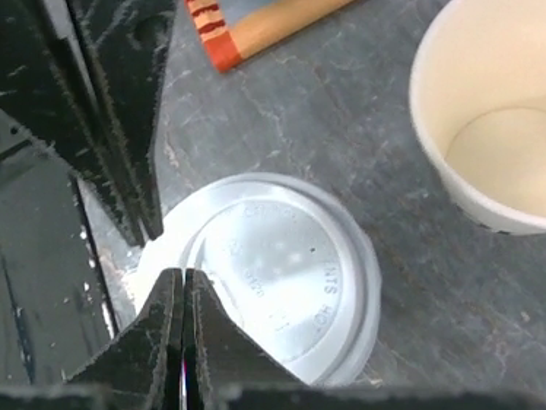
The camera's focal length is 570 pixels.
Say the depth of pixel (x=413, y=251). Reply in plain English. In this image, the depth of pixel (x=413, y=251) is roughly 292mm.
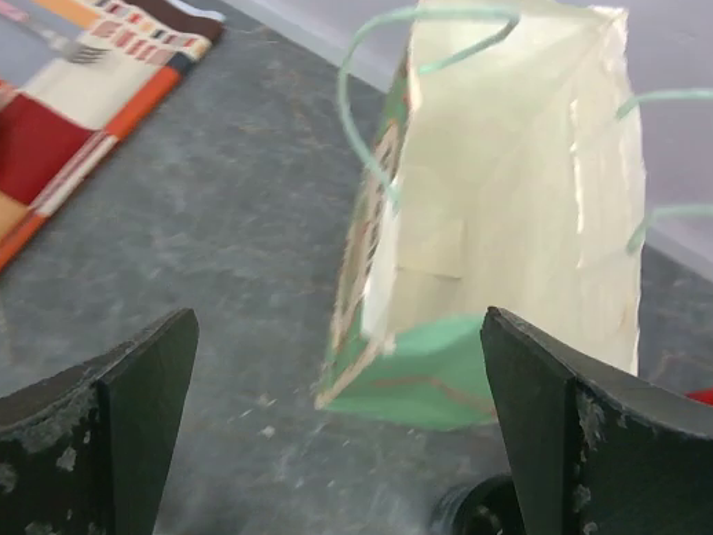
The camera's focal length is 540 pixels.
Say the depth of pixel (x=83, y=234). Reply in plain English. In this image, the depth of pixel (x=83, y=234) is roughly 459mm.
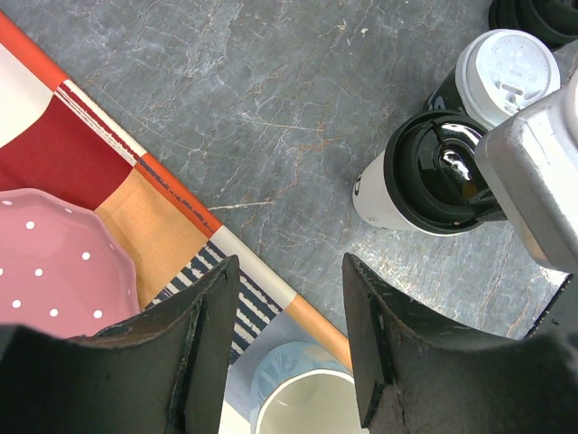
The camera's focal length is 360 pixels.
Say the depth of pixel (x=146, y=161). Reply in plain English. In this image, the depth of pixel (x=146, y=161) is roughly 308mm.
